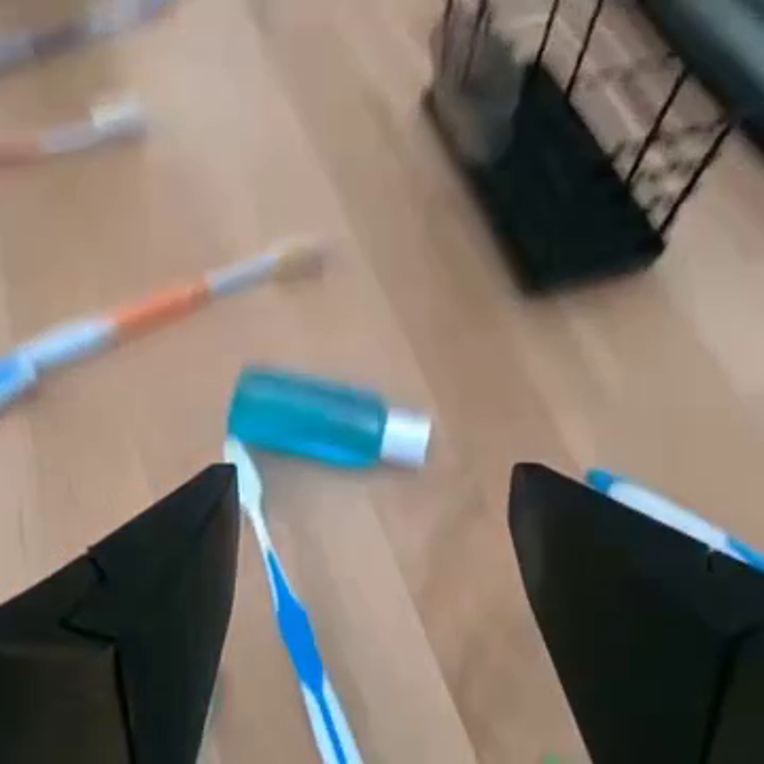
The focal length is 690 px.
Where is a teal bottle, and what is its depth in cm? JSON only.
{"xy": [310, 417], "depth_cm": 30.8}
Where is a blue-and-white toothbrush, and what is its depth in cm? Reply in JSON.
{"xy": [319, 692], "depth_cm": 27.3}
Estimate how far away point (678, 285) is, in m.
0.358
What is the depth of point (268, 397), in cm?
31.3
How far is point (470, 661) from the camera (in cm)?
27.7
